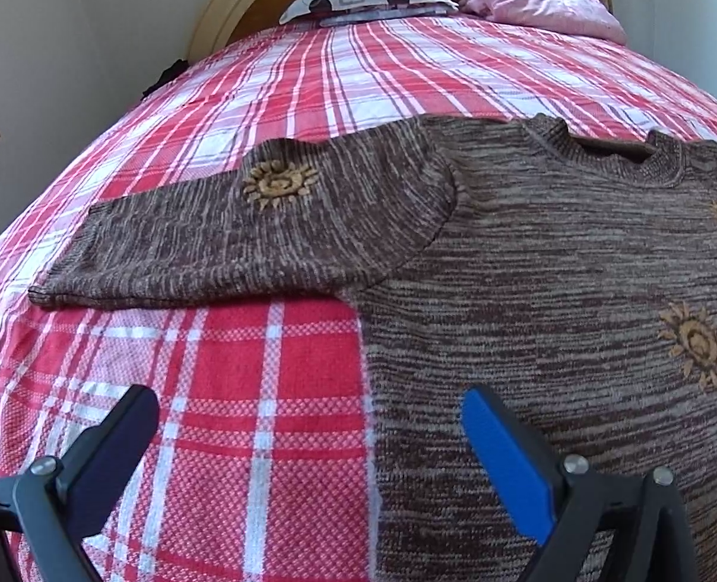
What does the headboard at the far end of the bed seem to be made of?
It seems to be made of wood.
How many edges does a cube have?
Twelve edges
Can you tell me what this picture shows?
A brown knit sweater with sun-shaped decorations is spread out on a bed with a red and white plaid cover, with a gripper's jaws in the foreground.
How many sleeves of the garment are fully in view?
Just one
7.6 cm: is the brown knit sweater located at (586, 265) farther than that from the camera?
yes
